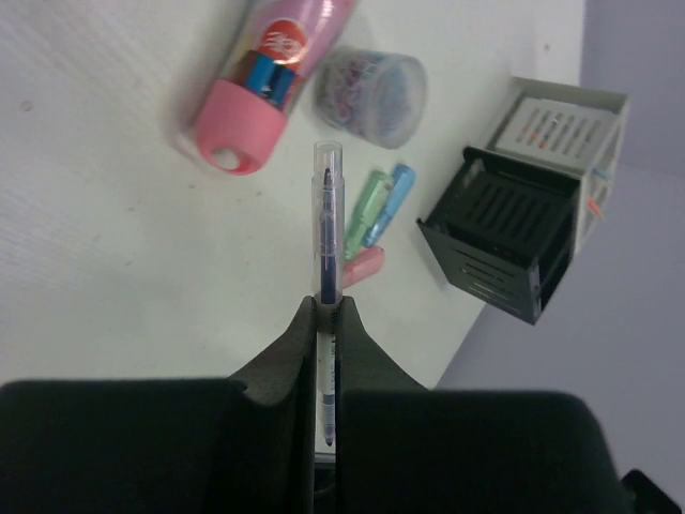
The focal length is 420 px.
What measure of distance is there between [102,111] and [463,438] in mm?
221

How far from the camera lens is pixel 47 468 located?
0.031 metres

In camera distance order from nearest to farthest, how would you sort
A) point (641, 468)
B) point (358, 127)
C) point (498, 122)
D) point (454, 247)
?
1. point (358, 127)
2. point (454, 247)
3. point (498, 122)
4. point (641, 468)

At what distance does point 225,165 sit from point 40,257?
101 millimetres

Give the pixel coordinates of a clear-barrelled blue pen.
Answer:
(326, 214)

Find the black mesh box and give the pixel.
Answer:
(503, 241)

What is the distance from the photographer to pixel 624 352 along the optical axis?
0.722m

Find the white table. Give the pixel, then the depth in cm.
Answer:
[107, 268], 22.5 cm

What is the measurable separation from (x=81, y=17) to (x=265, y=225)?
0.157m

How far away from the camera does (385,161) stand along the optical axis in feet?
1.236

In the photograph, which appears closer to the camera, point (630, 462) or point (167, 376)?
point (167, 376)

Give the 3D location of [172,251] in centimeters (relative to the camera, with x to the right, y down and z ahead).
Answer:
(-10.6, -0.6, 25.1)

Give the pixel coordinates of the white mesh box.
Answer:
(567, 123)

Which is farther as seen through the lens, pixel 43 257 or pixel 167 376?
pixel 167 376

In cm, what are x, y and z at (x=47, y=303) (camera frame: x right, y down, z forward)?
(-15.3, 2.2, 20.9)

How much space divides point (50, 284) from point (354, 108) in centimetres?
19.6

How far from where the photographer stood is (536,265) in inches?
15.82

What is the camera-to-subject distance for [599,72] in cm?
69.8

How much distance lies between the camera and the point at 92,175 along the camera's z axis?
201 mm

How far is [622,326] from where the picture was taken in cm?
74.1

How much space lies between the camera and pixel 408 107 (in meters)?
0.283
